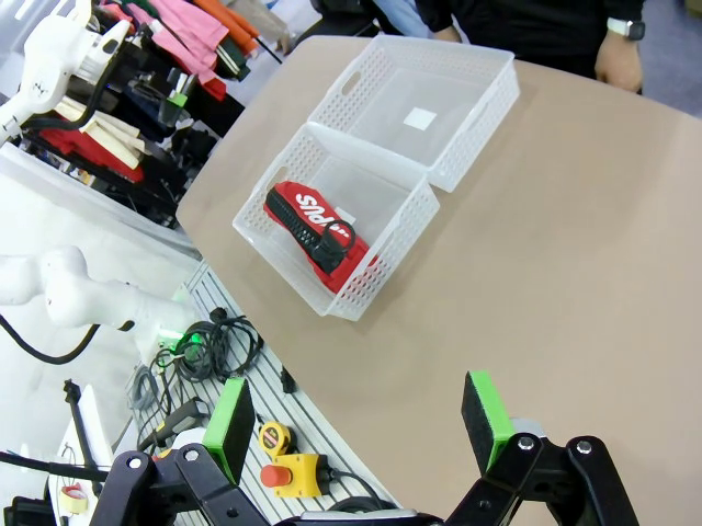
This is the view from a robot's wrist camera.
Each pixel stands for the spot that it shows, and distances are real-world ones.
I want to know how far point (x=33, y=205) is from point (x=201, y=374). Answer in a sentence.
Between point (x=33, y=205) and point (x=201, y=374), the distance is 1253 mm.
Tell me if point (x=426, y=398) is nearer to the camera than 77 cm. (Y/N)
Y
